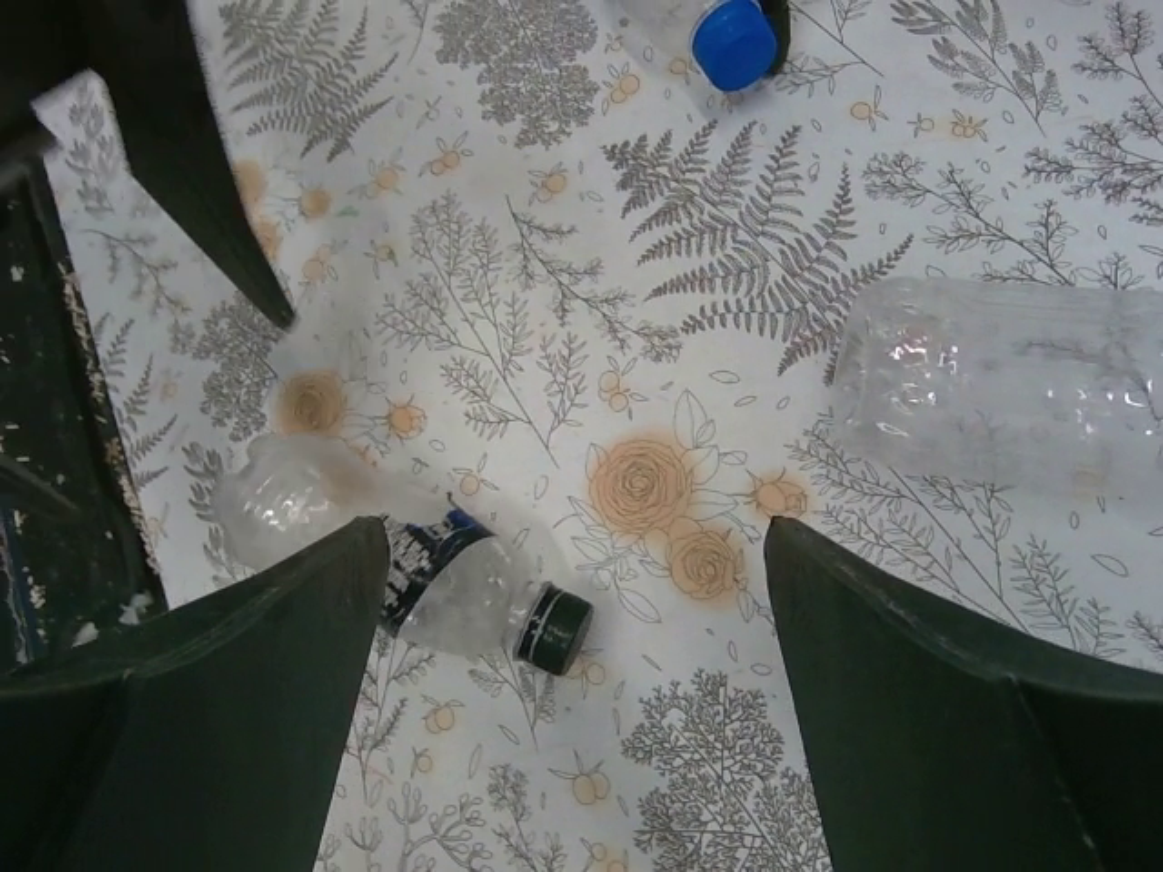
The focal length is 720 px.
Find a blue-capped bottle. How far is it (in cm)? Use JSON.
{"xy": [736, 40], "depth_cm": 28.1}
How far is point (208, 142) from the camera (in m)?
0.203
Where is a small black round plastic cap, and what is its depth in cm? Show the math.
Position in the image: (558, 622)
Edge pixels: (538, 667), (573, 595)
Apparent size = sqrt((573 - 538)^2 + (667 - 595)^2) = 80 px
Actual size ≈ 2.9 cm
Distance = focal length * actual size / apparent size = 720 * 2.9 / 80 = 26.1 cm
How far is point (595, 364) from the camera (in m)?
0.315
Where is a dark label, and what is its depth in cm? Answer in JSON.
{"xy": [422, 549], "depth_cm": 25.8}
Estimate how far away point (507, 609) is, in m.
0.271
